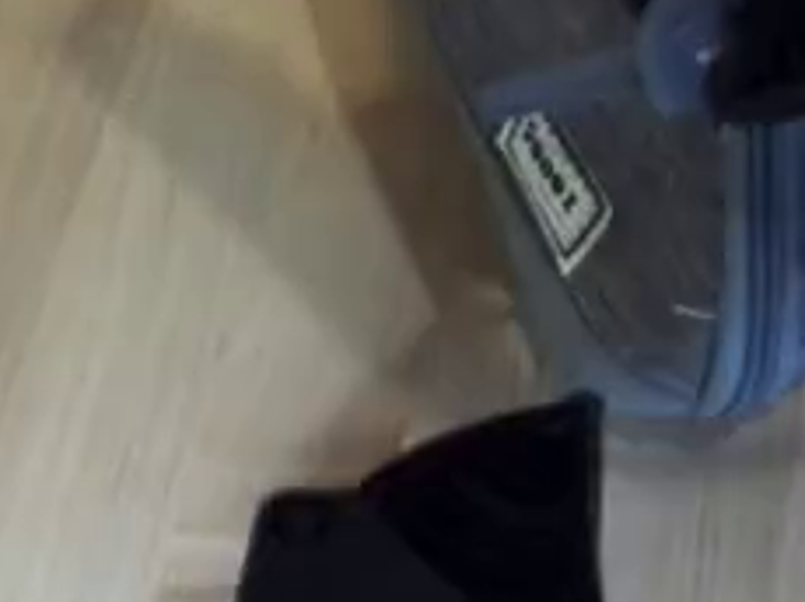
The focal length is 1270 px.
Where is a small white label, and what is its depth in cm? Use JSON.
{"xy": [565, 197], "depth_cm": 25.7}
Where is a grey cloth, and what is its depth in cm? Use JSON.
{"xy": [698, 292], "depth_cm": 23.7}
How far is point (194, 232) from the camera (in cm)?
31.3
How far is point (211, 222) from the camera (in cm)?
31.4
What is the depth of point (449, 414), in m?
0.302
